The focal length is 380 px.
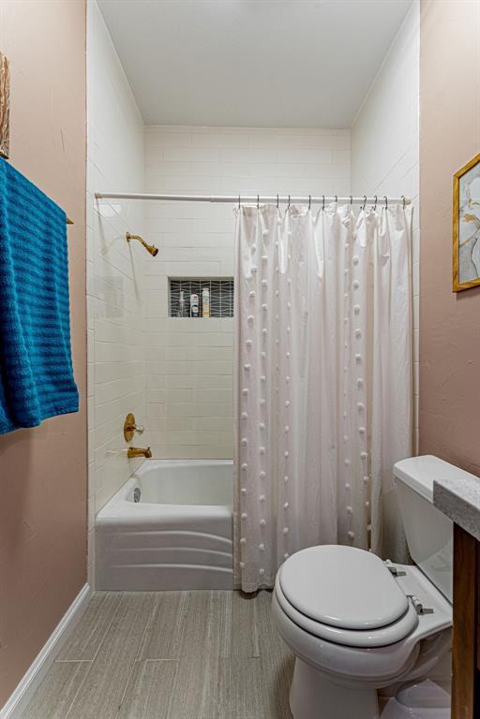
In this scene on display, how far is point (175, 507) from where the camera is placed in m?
1.89

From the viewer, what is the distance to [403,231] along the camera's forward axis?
171 cm

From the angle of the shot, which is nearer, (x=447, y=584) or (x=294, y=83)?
(x=447, y=584)

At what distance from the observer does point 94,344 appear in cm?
179

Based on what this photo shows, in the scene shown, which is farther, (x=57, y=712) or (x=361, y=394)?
(x=361, y=394)

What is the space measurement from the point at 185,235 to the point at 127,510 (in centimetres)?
182

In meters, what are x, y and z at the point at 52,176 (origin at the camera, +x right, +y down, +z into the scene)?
(-0.69, -0.68, 1.40)

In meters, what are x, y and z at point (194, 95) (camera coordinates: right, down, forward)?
(-0.28, -1.61, 2.31)

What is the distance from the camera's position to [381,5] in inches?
67.6

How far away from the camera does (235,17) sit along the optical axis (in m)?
1.78

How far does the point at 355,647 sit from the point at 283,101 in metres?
2.74

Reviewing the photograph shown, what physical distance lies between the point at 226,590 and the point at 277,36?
2.73 m

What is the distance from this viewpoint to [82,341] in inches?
65.4

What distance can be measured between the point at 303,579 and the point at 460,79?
5.90ft

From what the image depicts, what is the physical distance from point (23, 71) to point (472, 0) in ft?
4.94

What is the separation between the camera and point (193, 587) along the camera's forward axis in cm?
182

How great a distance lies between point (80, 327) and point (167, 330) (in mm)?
1049

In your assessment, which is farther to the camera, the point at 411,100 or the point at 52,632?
the point at 411,100

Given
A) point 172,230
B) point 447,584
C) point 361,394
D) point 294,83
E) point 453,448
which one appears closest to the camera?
point 447,584

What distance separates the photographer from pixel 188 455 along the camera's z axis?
2.68 meters

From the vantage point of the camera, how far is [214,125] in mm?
2631

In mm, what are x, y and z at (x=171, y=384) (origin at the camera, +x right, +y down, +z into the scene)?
(-488, 176, 2682)

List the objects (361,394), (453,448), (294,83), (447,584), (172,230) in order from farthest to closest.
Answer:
(172,230)
(294,83)
(361,394)
(453,448)
(447,584)
